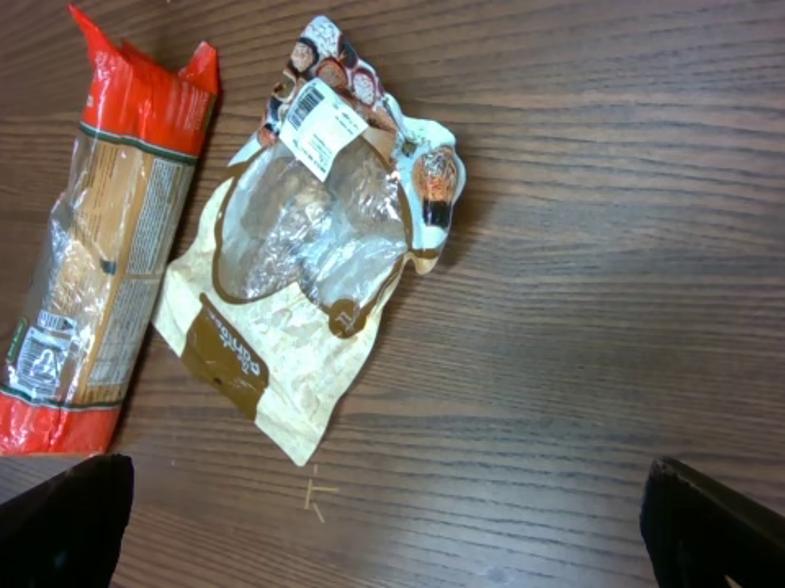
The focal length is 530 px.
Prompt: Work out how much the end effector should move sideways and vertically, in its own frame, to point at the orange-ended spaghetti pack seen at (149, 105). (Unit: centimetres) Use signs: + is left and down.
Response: 13, -4

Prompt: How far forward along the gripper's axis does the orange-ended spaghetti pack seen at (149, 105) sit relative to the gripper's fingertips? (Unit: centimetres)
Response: 24

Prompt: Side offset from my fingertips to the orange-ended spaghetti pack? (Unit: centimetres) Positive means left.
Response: 13

